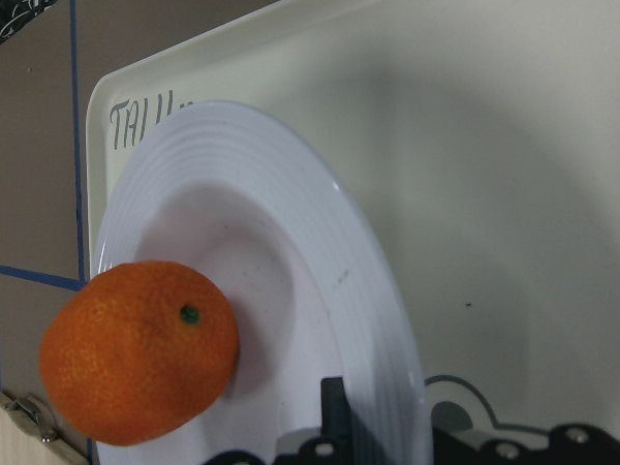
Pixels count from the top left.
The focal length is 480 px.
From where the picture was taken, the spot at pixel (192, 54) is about 27.7 cm away.
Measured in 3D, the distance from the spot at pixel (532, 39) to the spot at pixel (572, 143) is 3.7 cm.
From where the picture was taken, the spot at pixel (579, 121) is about 14.7 cm away.
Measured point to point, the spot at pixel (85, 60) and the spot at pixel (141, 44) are 8.8 cm apart.
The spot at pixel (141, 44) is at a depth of 32.5 cm.
